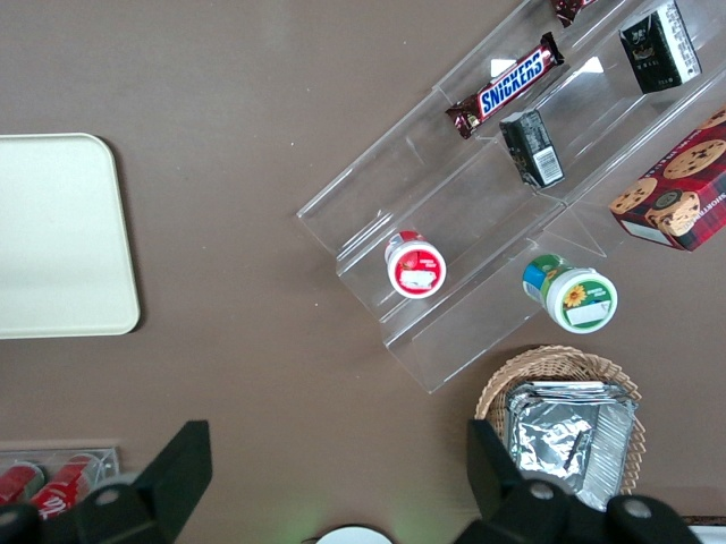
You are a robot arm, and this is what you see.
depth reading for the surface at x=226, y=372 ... 24.1 inches
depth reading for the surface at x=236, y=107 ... 20.6 inches
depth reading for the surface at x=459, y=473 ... 26.9 inches
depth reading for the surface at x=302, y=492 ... 26.3 inches
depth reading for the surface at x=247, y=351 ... 23.9 inches
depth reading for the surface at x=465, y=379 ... 24.9 inches
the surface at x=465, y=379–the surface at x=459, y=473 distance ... 6.4 inches
